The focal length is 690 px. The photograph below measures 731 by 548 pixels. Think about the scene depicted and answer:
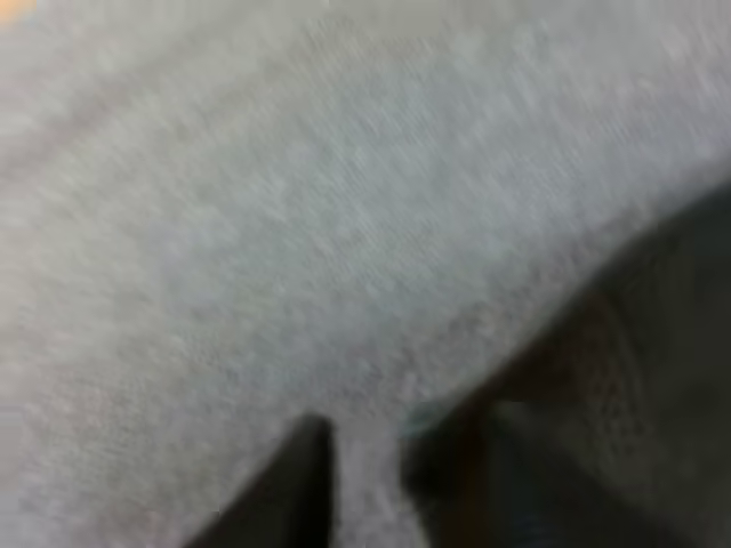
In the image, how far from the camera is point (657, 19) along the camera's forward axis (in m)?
0.289
